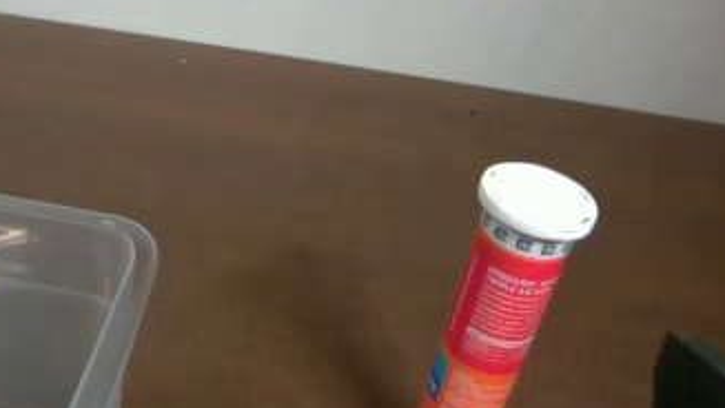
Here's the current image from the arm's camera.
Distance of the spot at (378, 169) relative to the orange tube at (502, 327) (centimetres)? 26.0 centimetres
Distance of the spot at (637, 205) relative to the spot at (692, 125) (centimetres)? 17.0 centimetres
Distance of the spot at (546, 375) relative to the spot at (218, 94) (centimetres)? 30.3 centimetres
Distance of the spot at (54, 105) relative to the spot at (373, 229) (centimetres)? 23.9 centimetres
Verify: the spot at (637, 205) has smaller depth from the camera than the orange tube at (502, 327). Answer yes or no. no
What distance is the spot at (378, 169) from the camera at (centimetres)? 48.1 centimetres
